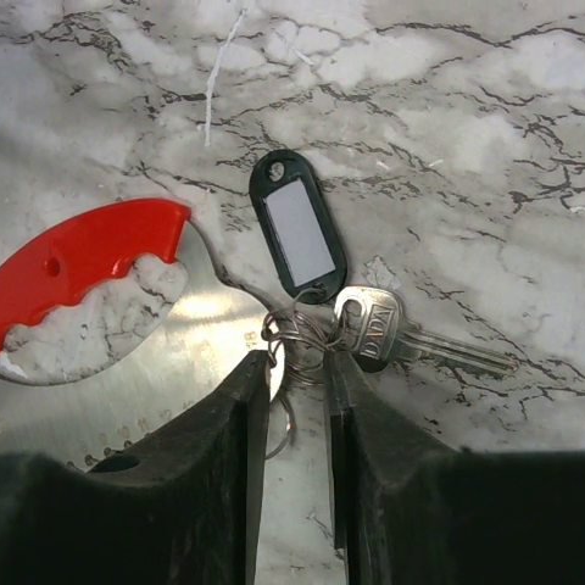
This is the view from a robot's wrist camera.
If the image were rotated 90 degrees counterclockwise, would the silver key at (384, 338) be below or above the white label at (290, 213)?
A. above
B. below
A
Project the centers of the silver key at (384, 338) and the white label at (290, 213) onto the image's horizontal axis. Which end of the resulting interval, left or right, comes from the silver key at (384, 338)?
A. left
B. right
B
